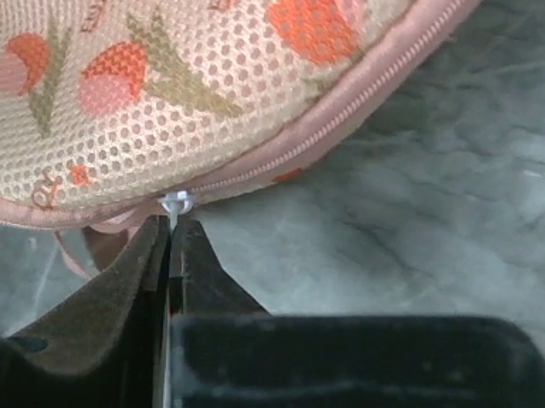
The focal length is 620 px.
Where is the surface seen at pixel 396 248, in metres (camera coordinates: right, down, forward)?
(0.034, 0.012, 0.177)

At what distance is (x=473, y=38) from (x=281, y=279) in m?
0.088

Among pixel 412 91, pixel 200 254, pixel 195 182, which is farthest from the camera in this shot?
pixel 412 91

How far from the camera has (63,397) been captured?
44 mm

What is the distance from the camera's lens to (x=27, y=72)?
166 mm

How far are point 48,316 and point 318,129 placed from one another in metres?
0.075

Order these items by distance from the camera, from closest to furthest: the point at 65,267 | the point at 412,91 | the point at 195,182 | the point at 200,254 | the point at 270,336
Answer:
the point at 270,336
the point at 200,254
the point at 195,182
the point at 412,91
the point at 65,267

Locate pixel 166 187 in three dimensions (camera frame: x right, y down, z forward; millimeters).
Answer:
(-26, -4, 146)

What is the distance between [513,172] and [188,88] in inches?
3.41

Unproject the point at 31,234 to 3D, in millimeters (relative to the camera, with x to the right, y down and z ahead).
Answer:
(-95, 12, 235)

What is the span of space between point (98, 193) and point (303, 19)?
6.4 cm

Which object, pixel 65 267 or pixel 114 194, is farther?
pixel 65 267

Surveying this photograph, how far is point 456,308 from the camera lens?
0.558ft

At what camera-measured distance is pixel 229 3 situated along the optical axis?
0.465ft

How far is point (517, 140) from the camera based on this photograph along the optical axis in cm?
16.6

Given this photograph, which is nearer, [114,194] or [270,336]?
[270,336]

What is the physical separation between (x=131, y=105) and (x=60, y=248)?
0.101 m

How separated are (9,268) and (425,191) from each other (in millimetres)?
163

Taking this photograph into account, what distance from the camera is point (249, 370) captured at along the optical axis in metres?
0.033

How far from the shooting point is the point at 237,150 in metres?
0.139

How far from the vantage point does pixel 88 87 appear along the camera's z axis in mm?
155

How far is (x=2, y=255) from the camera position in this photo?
0.242 meters

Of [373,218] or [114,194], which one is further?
[373,218]
